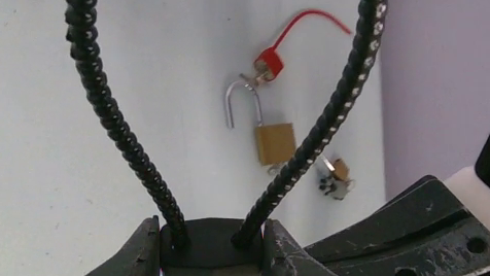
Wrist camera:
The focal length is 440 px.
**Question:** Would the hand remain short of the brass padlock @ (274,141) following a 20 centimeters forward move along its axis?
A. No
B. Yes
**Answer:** B. Yes

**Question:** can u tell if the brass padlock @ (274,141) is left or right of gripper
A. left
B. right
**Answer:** B. right

